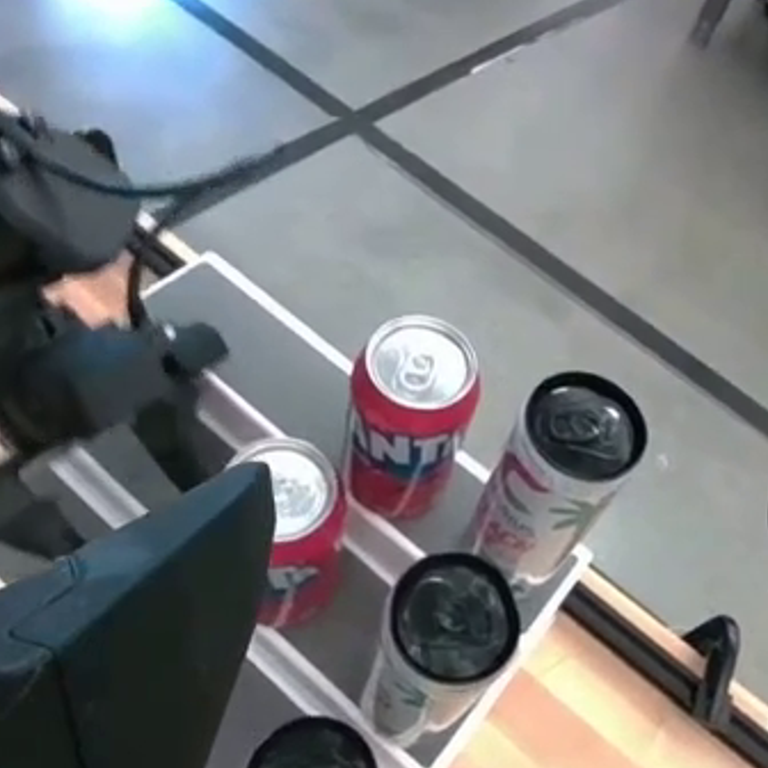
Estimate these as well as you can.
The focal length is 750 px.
Operator: How far in the gripper's pointing direction does the cans at (x=414, y=417) lie beyond the fingertips? Roughly is fine.
Robot: Approx. 227 mm
Operator: Is the cans at (x=414, y=417) left or right of the gripper, and by how much? Roughly is fine.
Robot: Left by 38 mm
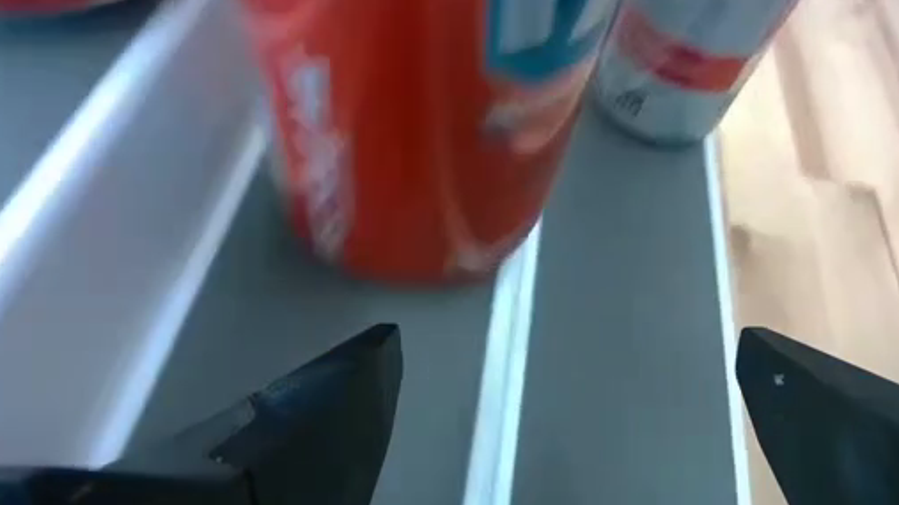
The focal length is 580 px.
Operator: Is the red can at (x=406, y=85) left or right of the gripper, and by how much? Roughly is fine.
Robot: Left by 29 mm
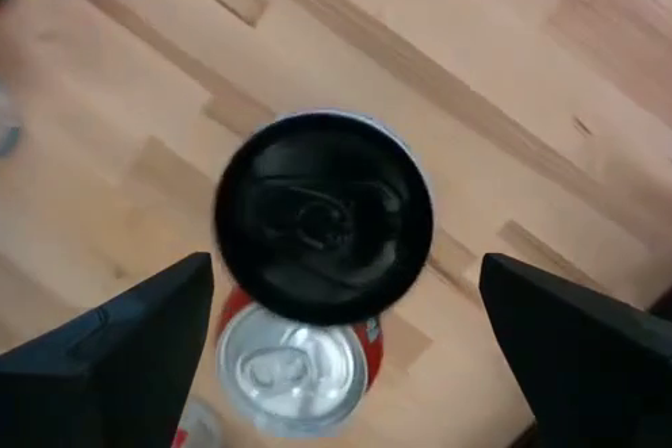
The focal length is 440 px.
Operator: Is the red can at (x=298, y=359) left or right of the gripper, and by how much? Roughly is fine.
Robot: Left by 17 mm
